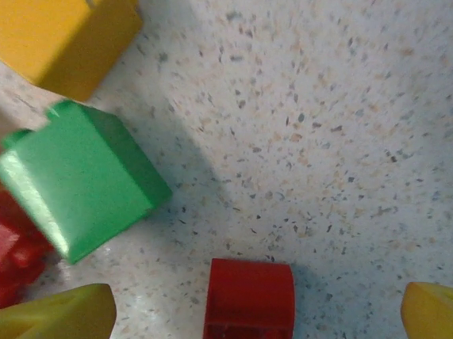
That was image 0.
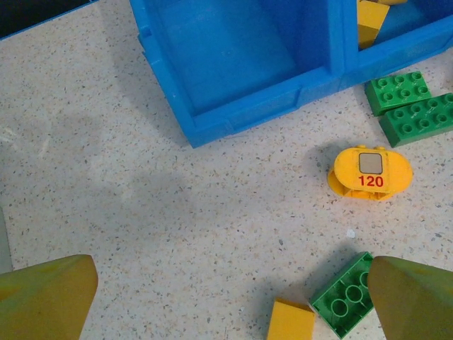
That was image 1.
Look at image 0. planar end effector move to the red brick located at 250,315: left by 2 mm; down by 19 mm
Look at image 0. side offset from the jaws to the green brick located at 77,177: left by 53 mm
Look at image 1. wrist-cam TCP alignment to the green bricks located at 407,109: right by 167 mm; up by 6 mm
